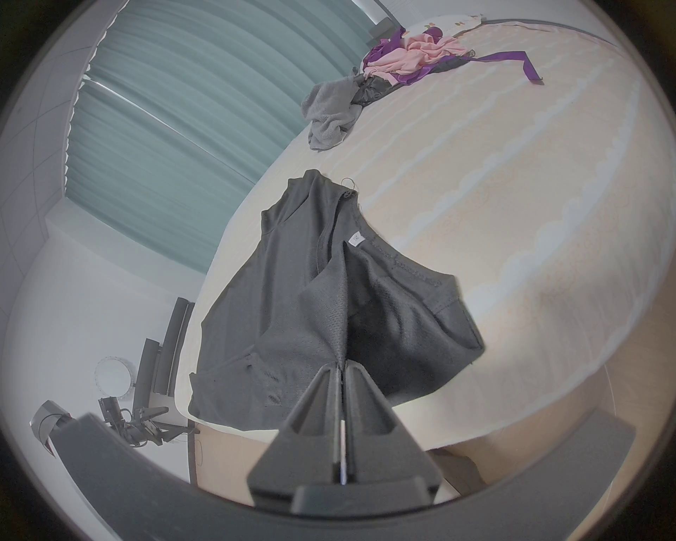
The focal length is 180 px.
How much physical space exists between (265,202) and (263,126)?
117.9 centimetres

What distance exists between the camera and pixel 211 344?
375 mm

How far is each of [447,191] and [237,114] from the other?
1.74 m

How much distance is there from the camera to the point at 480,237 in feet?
0.32

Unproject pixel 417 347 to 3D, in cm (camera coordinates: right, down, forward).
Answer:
(4.5, 4.3, 9.2)

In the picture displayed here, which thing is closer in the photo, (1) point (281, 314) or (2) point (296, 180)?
(1) point (281, 314)

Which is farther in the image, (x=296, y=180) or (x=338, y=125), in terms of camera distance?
(x=296, y=180)

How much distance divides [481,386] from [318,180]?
32.8cm

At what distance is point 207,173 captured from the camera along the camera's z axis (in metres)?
1.35

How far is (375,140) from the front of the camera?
25.5 cm

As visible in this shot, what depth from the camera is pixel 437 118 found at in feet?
0.57

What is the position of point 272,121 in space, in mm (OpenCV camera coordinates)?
(-526, -1198, 1172)

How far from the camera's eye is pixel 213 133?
3.653ft

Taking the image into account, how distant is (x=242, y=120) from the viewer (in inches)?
43.74

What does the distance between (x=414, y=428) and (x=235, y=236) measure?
83.5 centimetres

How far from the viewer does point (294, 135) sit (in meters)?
1.29

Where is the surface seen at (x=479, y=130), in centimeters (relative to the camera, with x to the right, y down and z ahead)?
(14.2, -13.9, 12.5)

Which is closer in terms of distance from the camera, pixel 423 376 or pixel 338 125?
pixel 423 376

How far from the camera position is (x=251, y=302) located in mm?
291

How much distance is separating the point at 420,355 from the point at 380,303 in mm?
42

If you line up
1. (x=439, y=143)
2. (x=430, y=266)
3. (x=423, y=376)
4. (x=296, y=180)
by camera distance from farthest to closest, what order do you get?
(x=296, y=180), (x=439, y=143), (x=430, y=266), (x=423, y=376)

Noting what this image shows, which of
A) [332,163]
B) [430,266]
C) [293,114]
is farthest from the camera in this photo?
[293,114]
